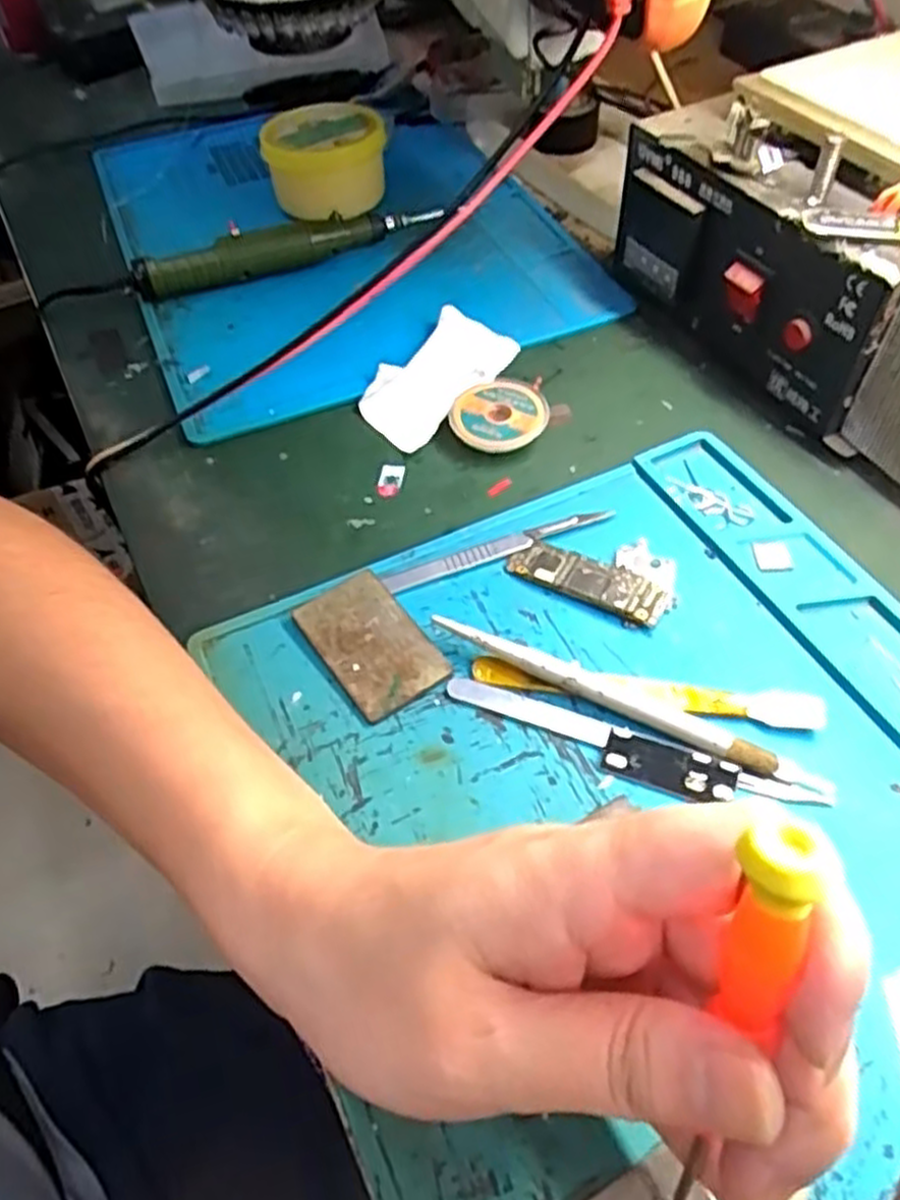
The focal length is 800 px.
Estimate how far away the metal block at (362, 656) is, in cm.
30.4
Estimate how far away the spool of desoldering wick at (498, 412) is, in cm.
37.4
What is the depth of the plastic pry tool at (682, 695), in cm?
28.6
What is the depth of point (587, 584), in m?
0.317
